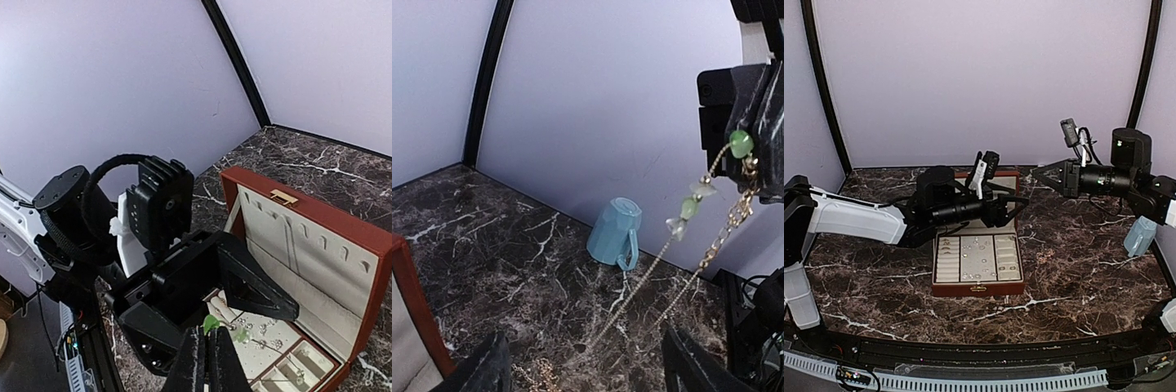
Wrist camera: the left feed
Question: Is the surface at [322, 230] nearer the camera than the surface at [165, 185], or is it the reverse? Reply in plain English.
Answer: I'd say the surface at [165, 185].

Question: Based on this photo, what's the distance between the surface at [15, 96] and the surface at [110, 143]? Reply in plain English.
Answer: Approximately 0.30 m.

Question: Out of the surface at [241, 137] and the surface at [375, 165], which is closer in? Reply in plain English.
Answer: I'd say the surface at [375, 165].

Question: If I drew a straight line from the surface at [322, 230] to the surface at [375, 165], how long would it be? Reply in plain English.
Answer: They're about 0.40 m apart.

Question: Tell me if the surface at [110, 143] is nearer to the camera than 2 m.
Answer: yes

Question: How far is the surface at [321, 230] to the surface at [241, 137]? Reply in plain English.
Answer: Looks like 0.72 m.

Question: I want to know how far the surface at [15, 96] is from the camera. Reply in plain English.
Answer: Depth: 0.59 m.

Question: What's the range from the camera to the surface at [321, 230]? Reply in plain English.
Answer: Somewhere near 0.25 m.

